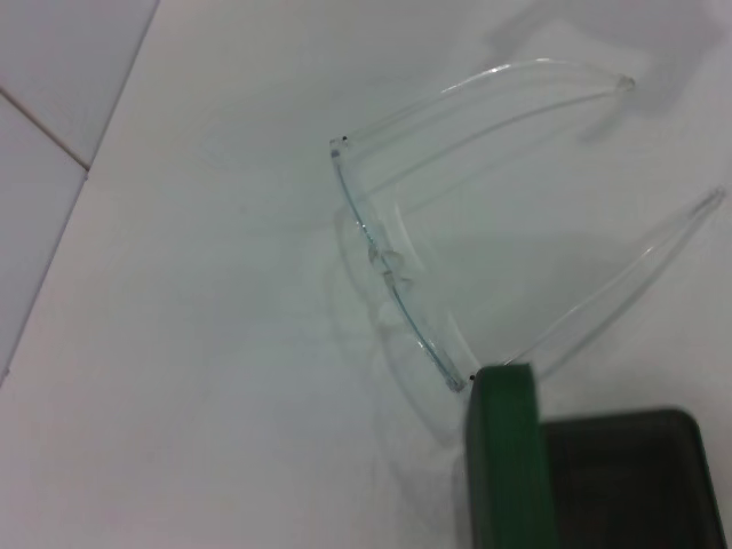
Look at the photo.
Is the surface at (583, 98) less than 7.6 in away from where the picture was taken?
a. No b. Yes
a. No
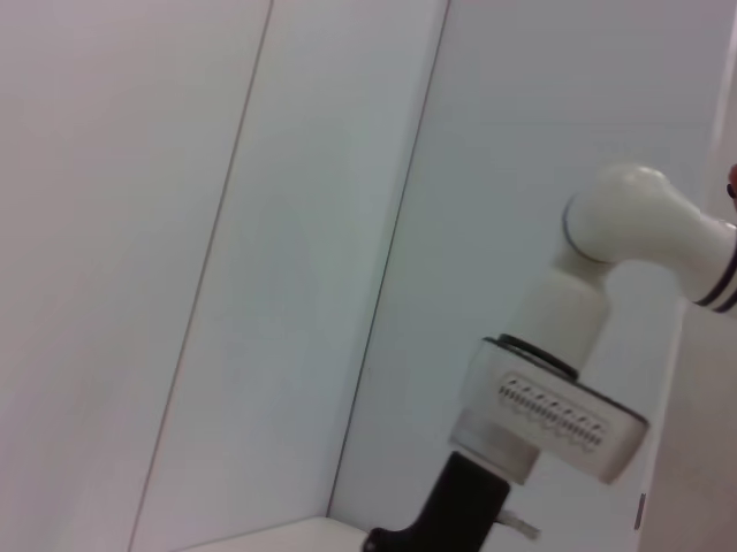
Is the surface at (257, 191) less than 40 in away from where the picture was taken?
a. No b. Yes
b. Yes
